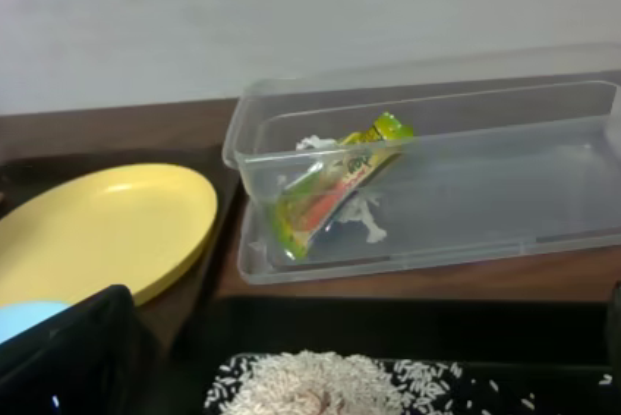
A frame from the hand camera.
- the snack wrapper distance (gripper tips): 24 cm
- the plate near x=113, y=229 along-axis distance ahead of gripper: 26 cm
- lateral move to align with the plate near x=113, y=229: Left by 21 cm
